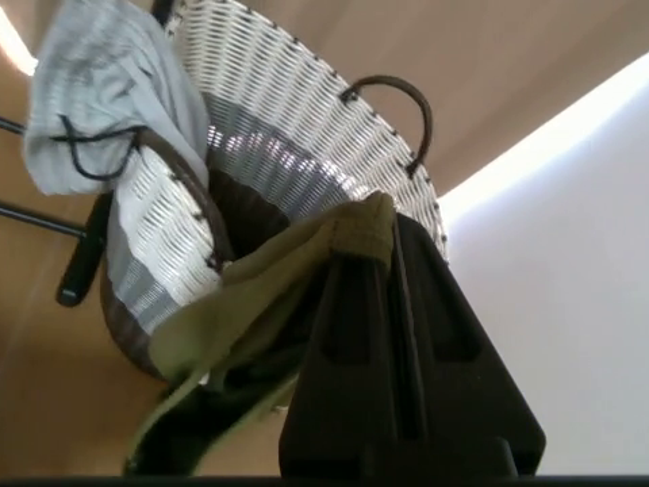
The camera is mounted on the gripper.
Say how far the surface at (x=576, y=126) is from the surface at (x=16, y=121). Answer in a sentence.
The Euclidean distance from the surface at (x=576, y=126) to the surface at (x=16, y=121) measures 103.6 cm.
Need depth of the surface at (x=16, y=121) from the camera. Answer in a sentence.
Looking through the camera, the surface at (x=16, y=121) is about 75.3 cm away.
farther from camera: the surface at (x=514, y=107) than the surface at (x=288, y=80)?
Yes.
